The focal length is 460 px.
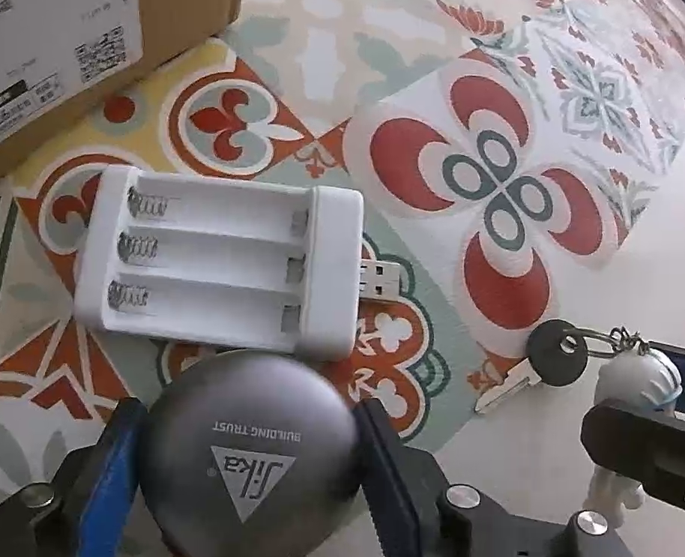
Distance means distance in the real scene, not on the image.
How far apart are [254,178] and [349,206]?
0.034 meters

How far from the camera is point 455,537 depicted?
7.4 cm

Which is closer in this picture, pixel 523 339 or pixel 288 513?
pixel 288 513

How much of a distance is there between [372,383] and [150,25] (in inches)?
5.00

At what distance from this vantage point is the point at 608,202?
17.1cm

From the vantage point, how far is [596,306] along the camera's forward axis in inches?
6.18

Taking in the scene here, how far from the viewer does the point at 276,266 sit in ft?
0.411

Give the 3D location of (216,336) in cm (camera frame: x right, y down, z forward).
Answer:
(-3.3, 1.5, 11.7)

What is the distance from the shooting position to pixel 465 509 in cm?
7.6

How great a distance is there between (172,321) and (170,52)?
0.302 feet

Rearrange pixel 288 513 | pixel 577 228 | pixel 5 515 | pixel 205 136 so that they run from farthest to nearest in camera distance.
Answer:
1. pixel 577 228
2. pixel 205 136
3. pixel 288 513
4. pixel 5 515

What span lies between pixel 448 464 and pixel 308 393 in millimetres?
58

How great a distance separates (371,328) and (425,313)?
1.8cm

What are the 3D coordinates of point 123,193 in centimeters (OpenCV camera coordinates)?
(-5.9, -2.4, 11.4)

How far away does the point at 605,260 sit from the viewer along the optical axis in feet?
0.534

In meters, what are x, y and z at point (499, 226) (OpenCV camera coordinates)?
(0.055, -0.018, 0.154)

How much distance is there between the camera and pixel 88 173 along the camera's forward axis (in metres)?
0.128

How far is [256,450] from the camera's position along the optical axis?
9.4 centimetres

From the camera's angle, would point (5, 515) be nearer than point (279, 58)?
Yes

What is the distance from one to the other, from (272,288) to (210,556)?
2.80 inches

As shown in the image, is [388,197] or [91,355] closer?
[91,355]

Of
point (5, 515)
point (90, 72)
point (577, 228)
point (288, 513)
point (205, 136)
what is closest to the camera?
point (5, 515)

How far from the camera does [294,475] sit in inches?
3.75
